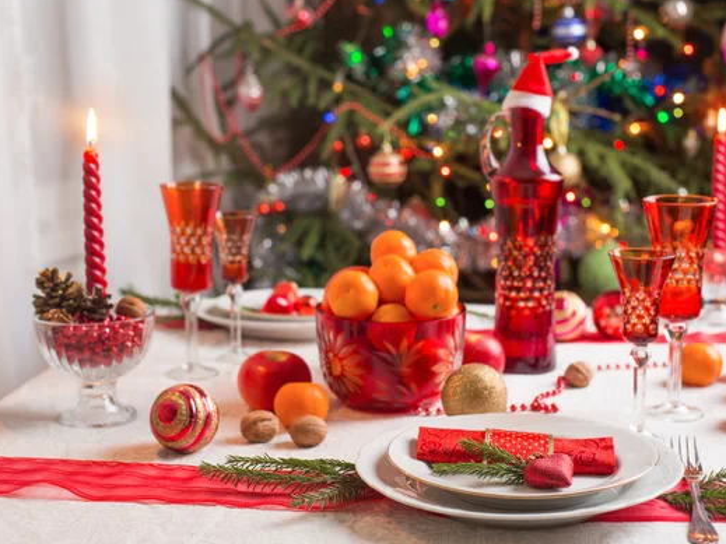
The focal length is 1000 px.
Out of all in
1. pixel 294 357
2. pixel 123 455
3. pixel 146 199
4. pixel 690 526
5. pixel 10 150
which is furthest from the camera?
pixel 146 199

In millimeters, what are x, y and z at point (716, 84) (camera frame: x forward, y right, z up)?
(2836, 1008, 534)

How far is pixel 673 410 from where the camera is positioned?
3.73 feet

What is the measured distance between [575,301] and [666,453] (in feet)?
2.02

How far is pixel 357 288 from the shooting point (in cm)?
114

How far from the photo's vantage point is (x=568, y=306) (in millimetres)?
1496

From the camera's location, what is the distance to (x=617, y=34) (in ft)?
9.78

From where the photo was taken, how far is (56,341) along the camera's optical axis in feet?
3.54

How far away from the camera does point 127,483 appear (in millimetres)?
917

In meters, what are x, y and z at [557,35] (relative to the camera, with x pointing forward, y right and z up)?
(2.60, 0.51, 0.62)

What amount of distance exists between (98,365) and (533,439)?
49cm

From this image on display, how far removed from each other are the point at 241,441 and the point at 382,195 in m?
2.00

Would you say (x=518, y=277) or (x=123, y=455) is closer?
(x=123, y=455)

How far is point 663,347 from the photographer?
146cm

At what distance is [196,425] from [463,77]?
205 centimetres

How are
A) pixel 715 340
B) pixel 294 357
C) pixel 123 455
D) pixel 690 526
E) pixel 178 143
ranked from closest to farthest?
1. pixel 690 526
2. pixel 123 455
3. pixel 294 357
4. pixel 715 340
5. pixel 178 143

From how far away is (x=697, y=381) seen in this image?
1.25 meters

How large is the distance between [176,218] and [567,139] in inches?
64.7

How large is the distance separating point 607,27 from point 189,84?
1259 mm

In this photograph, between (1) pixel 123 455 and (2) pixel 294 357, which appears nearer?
(1) pixel 123 455

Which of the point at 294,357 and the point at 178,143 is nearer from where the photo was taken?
the point at 294,357

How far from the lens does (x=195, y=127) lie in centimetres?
285

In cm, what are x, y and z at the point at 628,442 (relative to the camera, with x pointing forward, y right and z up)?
(91, 24, -16)
